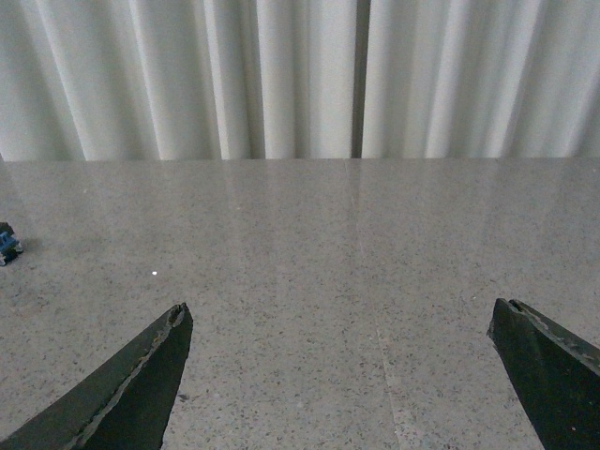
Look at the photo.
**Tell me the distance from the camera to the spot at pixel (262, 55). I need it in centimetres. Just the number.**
61.9

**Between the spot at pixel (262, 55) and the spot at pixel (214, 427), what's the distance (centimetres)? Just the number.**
56.3

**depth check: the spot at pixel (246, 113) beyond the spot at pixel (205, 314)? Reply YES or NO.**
YES

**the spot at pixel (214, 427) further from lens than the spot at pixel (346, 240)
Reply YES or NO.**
NO

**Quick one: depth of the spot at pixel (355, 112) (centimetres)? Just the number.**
66.7

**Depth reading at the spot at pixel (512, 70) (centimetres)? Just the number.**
61.6

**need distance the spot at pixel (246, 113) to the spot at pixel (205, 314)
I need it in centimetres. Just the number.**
45.6

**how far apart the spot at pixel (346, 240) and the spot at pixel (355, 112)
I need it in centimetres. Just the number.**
31.9

